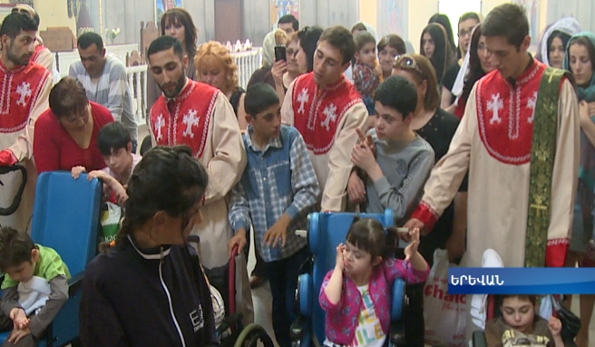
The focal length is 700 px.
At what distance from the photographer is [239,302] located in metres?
3.19

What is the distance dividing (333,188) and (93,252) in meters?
1.14

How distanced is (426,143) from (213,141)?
96 centimetres

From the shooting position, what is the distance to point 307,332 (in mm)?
2781

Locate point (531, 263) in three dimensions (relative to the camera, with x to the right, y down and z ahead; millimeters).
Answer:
(941, 362, 2810)

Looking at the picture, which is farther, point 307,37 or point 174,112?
point 307,37

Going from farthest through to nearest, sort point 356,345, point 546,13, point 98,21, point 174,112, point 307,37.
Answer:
1. point 98,21
2. point 546,13
3. point 307,37
4. point 174,112
5. point 356,345

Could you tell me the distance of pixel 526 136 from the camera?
2763 mm

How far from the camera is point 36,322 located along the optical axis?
285 cm

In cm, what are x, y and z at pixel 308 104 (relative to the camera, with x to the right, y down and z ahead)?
(6, -34, 353)

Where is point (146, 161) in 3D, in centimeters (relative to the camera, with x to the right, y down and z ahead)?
(-38, -3, 177)

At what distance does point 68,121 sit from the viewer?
3310 mm

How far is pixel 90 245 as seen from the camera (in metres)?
3.22

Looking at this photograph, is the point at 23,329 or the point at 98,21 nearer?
the point at 23,329

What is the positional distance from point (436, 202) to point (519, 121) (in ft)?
1.50

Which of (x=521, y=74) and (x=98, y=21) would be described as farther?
(x=98, y=21)

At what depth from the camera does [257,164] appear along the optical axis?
3207 mm

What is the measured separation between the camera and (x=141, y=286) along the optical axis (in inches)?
69.6

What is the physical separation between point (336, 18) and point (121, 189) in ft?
35.1

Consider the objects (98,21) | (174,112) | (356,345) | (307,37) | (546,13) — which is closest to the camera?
(356,345)

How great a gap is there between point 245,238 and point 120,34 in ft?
34.5

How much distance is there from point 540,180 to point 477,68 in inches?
44.0

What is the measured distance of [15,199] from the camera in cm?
358
